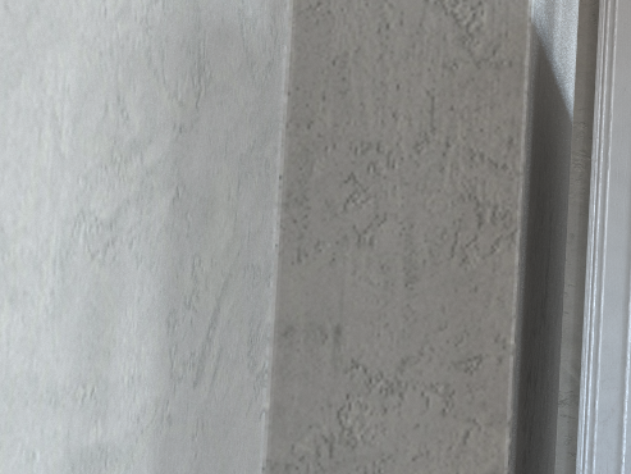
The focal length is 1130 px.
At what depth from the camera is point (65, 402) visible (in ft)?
2.03

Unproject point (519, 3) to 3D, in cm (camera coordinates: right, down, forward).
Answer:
(16, -18, 88)

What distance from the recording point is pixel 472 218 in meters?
0.88

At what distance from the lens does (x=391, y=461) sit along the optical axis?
2.90 feet

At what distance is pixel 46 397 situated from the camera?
60 cm

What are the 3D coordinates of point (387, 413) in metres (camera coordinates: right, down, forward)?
(0.06, 0.14, 0.89)

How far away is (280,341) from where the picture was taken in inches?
36.1

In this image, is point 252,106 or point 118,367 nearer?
point 118,367

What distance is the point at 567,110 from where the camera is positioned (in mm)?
1236

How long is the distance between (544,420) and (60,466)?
2.07 ft

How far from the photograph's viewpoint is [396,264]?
2.93ft

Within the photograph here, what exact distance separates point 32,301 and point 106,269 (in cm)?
8

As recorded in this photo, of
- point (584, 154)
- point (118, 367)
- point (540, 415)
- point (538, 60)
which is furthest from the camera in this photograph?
point (584, 154)

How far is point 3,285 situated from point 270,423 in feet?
1.28

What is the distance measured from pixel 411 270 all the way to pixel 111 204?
0.30 m

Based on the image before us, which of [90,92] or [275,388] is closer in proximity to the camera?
[90,92]

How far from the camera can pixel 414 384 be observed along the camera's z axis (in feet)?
2.90

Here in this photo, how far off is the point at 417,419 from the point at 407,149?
21cm

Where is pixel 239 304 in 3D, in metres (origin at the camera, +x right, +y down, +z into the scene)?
(-0.05, 0.05, 0.86)

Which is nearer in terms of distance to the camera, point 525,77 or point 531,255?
point 525,77

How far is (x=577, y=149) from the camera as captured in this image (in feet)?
12.6

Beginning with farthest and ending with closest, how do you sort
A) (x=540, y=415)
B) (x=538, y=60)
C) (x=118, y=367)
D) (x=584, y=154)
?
(x=584, y=154) > (x=540, y=415) > (x=538, y=60) > (x=118, y=367)

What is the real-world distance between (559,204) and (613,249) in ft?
8.80
